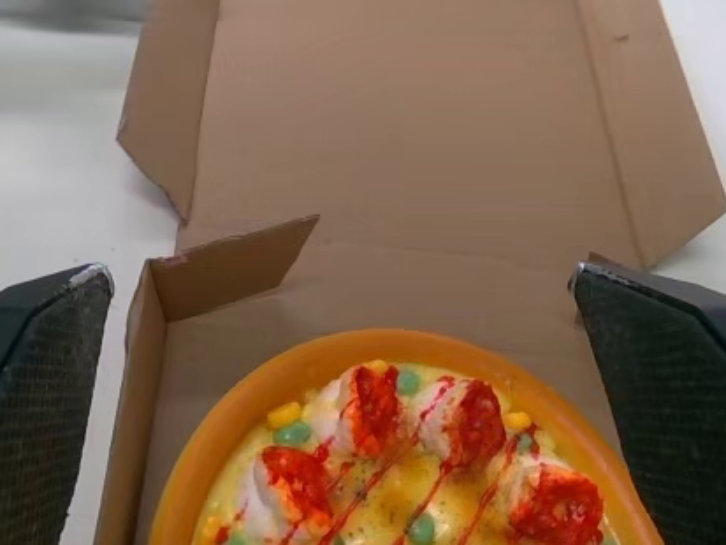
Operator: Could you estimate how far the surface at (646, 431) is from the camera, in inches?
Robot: 3.5 inches
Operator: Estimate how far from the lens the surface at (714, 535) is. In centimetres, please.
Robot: 7.7 centimetres
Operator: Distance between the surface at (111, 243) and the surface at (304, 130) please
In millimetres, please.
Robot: 106 millimetres
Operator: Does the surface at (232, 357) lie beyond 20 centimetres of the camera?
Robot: Yes
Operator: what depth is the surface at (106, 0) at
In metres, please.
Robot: 0.347 metres
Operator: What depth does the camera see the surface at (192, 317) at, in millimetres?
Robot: 260 millimetres
